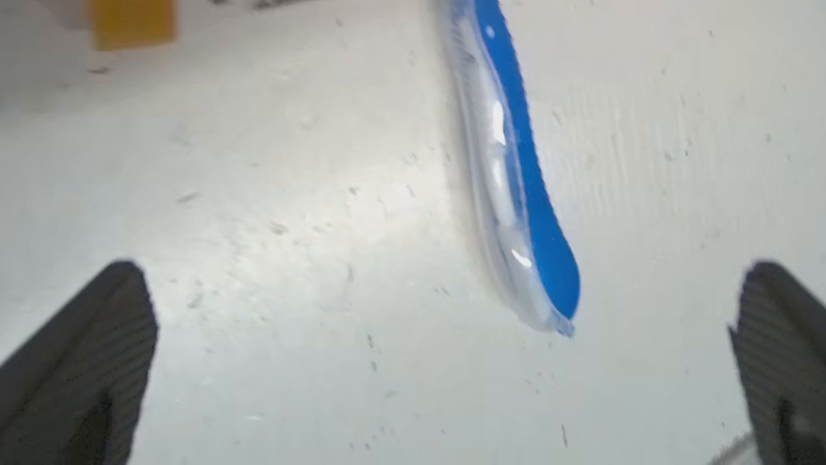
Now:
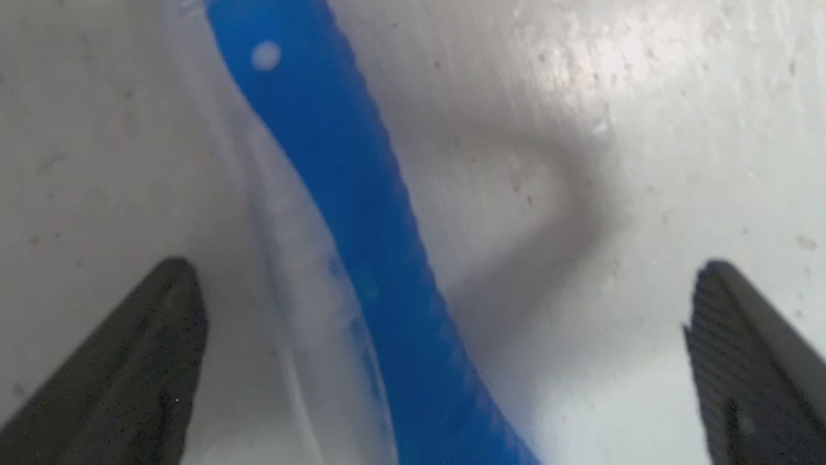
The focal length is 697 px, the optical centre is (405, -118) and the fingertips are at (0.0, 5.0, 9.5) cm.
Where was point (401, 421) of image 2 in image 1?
[521, 206]
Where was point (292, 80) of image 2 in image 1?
[497, 44]
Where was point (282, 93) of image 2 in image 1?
[494, 48]
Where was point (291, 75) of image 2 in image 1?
[496, 42]
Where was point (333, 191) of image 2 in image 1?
[508, 91]
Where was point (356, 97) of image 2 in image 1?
[514, 57]
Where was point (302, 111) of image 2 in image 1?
[500, 57]
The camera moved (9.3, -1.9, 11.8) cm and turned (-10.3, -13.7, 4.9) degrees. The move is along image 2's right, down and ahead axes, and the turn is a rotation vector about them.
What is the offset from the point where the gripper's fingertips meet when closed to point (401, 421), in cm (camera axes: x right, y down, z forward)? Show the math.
Same point in image 1: (521, 206)
Lens distortion: small
With the camera's turn undone = (521, 206) rotated by (10.3, 13.7, -4.9) degrees = (712, 63)
Parallax in y = 63 - 421 = -358 px
Pixels from centre = 63 - (-118) = 181 px
Depth = (focal length * move down - pixels from centre * move ahead) / parallax = (697 * (-1.9) - 181 * 11.8) / (-358) = (-1324.3 - 2135.8) / (-358) = -3460.1 / (-358) = 9.7 cm
Right of the camera ~ -0.1 cm
Down from the camera ~ 7.0 cm
From the fingertips = (right, down, depth) - fingertips = (-0.1, 7.0, 9.7) - (0.0, 5.0, 9.5) = (-0.1, 2.0, 0.2) cm
Would the fingertips close on that exact spot? maybe
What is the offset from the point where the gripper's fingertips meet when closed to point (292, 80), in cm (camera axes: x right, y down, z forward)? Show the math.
Same point in image 1: (497, 44)
Lens distortion: small
With the camera's turn undone = (497, 44) rotated by (10.3, 13.7, -4.9) degrees = (680, -94)
Parallax in x = 680 - 292 = 388 px
Pixels from centre = 680 - 405 = 275 px
Depth = (focal length * move right - pixels from centre * move ahead) / parallax = (697 * 9.3 - 275 * 11.8) / 388 = (6482.1 - 3245) / 388 = 3237.1 / 388 = 8.3 cm
Right of the camera ~ -1.4 cm
Down from the camera ~ 2.2 cm
From the fingertips = (right, down, depth) - fingertips = (-1.4, 2.2, 8.3) - (0.0, 5.0, 9.5) = (-1.4, -2.8, -1.2) cm
Would the fingertips close on that exact spot? no
